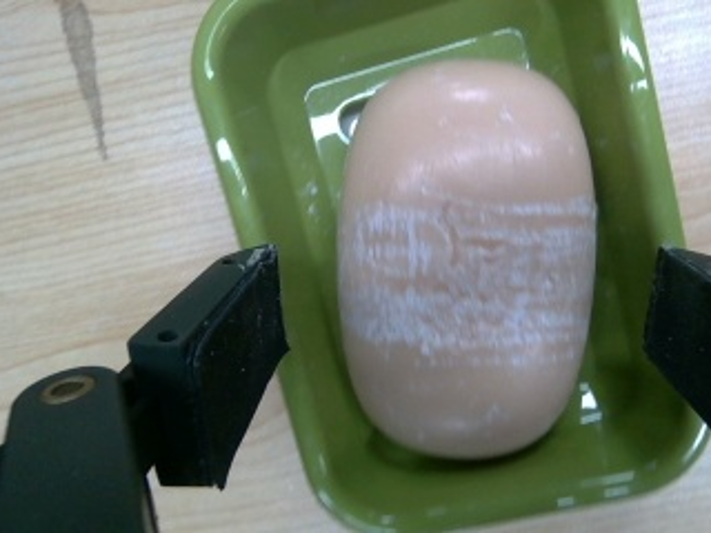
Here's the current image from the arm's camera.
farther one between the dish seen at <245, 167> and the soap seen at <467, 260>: dish
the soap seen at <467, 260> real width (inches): 1.9
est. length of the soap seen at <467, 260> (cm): 8.4
